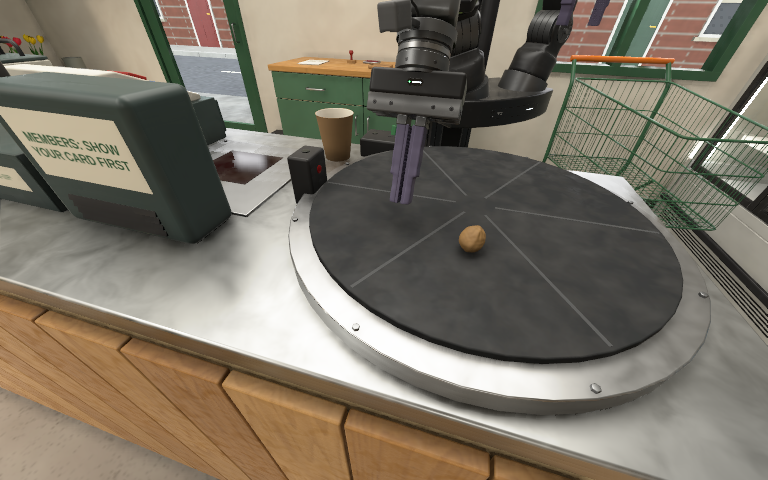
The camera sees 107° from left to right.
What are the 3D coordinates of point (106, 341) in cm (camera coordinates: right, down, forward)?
(-33.0, 12.1, 33.8)

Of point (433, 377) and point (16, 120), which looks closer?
point (433, 377)

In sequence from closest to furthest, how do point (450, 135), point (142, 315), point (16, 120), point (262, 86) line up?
point (142, 315) → point (16, 120) → point (450, 135) → point (262, 86)

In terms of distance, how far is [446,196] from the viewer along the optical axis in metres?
0.47

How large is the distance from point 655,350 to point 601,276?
0.282ft

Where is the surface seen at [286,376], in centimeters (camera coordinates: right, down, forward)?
(-9.9, 13.9, 29.0)

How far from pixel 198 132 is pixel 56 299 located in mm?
265

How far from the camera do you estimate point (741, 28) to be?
153.7 cm

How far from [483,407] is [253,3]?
2881 mm

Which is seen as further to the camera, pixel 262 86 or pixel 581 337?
pixel 262 86

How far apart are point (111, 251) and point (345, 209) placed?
336mm

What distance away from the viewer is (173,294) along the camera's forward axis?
1.133 ft

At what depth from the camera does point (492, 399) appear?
0.24 m

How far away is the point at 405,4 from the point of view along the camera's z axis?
258mm

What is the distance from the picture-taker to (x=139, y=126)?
0.31m

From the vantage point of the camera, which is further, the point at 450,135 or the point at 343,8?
the point at 343,8

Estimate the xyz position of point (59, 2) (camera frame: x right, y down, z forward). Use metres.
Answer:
(-2.898, -2.121, 2.541)

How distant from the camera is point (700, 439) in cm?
23.6

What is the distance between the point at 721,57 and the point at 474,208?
7.738ft

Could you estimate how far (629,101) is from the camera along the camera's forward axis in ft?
6.12

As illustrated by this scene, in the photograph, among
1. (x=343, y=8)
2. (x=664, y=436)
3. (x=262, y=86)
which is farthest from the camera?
(x=262, y=86)

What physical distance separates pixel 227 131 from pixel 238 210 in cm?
46.9

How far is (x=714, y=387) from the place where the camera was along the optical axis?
10.64 inches
